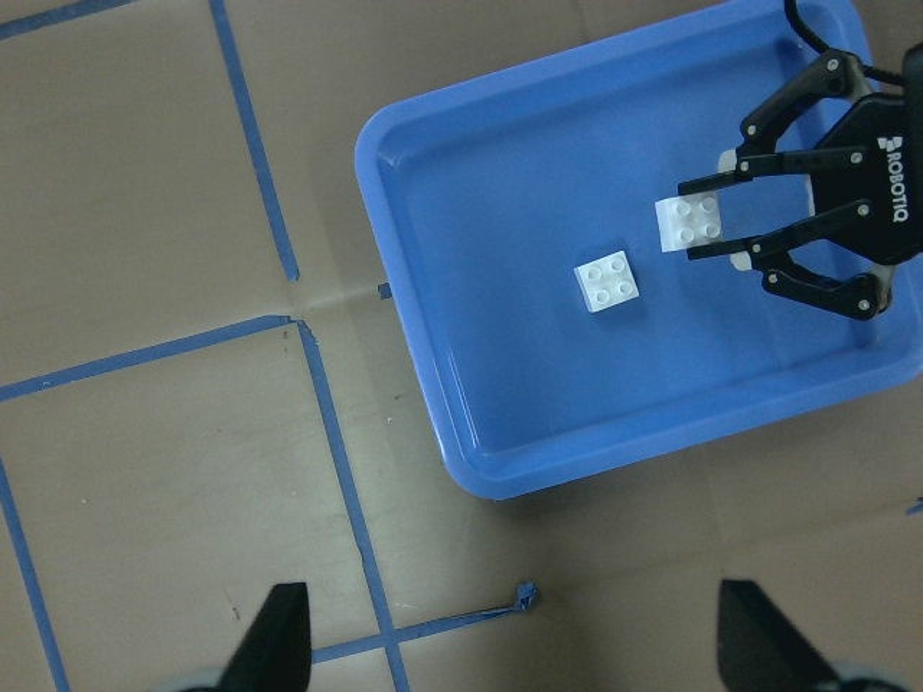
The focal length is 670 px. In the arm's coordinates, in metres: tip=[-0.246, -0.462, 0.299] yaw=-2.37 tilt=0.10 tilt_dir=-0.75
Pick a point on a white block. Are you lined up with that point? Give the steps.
White block: at (607, 280)
Going straight down, the gripper lands at: (489, 425)
Offset right in the picture ≈ 0.080 m
Offset up in the picture ≈ 0.097 m
Picture right, in the arm's axes = (cos(yaw), sin(yaw)) = (cos(-2.37), sin(-2.37)) = (-0.717, -0.697)
Picture up, in the arm's axes = (-sin(yaw), cos(yaw)) = (0.697, -0.717)
Move = offset right × picture right + offset up × picture up = 0.080 × (-0.717, -0.697) + 0.097 × (0.697, -0.717) = (0.010, -0.125) m
New position = tip + move = (-0.246, -0.462) + (0.010, -0.125) = (-0.236, -0.587) m
Length of the move = √(0.010² + (-0.125)²) = 0.125 m
Lined up (within 0.02 m)? 0.125 ≥ 0.02, so no
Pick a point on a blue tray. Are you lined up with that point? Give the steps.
Blue tray: at (505, 179)
Going straight down, the gripper lands at: (489, 425)
Offset right in the picture ≈ 0.015 m
Offset up in the picture ≈ 0.169 m
Picture right, in the arm's axes = (cos(yaw), sin(yaw)) = (cos(-2.37), sin(-2.37)) = (-0.717, -0.697)
Picture up, in the arm's axes = (-sin(yaw), cos(yaw)) = (0.697, -0.717)
Move = offset right × picture right + offset up × picture up = 0.015 × (-0.717, -0.697) + 0.169 × (0.697, -0.717) = (0.107, -0.132) m
New position = tip + move = (-0.246, -0.462) + (0.107, -0.132) = (-0.139, -0.594) m
Length of the move = √(0.107² + (-0.132)²) = 0.170 m
Lined up (within 0.02 m)? 0.170 ≥ 0.02, so no
